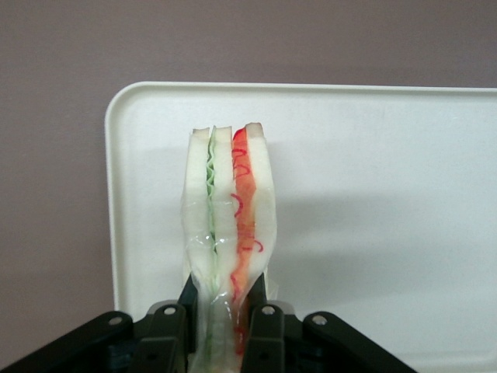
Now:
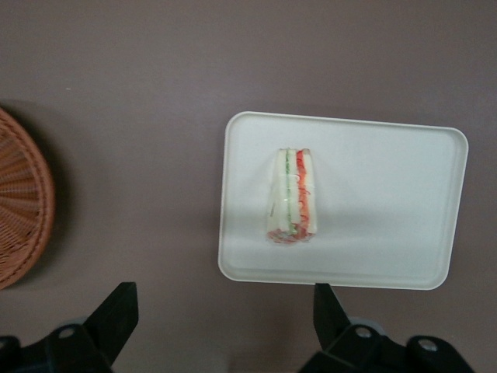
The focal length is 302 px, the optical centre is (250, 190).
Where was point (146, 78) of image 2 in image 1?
out of view
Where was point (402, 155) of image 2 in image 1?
[433, 144]
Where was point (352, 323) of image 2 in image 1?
on the gripper
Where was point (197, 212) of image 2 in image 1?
[78, 272]
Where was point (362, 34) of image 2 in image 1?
out of view
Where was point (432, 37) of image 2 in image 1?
out of view
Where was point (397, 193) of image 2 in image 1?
[428, 211]
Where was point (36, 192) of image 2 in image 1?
out of view
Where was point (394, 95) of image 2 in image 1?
[413, 39]
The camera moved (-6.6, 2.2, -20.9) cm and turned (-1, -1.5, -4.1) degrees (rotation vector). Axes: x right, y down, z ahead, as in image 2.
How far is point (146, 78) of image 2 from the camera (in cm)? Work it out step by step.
In image 1: out of view, so can't triangulate
Depth ≈ 44.8 cm
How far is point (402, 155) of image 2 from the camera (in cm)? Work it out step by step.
In image 1: (433, 144)
Lens distortion: small
Corrected for the turn = (433, 144) rotated by (1, 1.5, 4.1) degrees = (448, 152)
Parallax in x = 448 - 402 = 46 px
Pixels from centre = 448 - 250 = 198 px
Depth = (focal length × move right - pixels from centre × move ahead) / parallax = (302 × (-6.6) - 198 × (-20.9)) / 46 = (-1993.2 - (-4138.2)) / 46 = 2145 / 46 = 46.6 cm
